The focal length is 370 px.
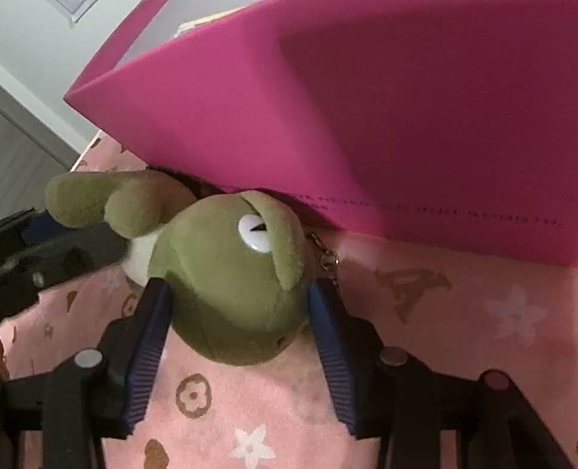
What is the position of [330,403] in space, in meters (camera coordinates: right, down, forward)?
(0.016, 0.060, 0.120)

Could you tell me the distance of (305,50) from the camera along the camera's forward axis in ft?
0.206

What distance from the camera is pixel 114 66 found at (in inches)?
6.42

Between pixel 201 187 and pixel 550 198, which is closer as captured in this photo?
pixel 550 198

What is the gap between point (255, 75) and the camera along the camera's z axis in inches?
2.98

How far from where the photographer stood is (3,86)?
94.4cm

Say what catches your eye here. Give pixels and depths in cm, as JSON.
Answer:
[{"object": "box wall", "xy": [490, 91], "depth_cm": 5.2}]

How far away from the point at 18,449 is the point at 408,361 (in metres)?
0.092

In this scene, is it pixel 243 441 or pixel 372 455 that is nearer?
pixel 372 455

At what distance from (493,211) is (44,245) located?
0.509 ft

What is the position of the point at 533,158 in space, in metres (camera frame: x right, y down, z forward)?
(0.051, -0.014, 0.062)

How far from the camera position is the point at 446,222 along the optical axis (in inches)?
4.12

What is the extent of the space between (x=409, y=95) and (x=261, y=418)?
0.396ft

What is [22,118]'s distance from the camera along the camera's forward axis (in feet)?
3.412

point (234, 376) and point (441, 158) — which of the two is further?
point (234, 376)

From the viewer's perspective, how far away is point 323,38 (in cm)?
5.8

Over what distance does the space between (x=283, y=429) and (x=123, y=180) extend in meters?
0.121

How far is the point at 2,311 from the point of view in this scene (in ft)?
0.326
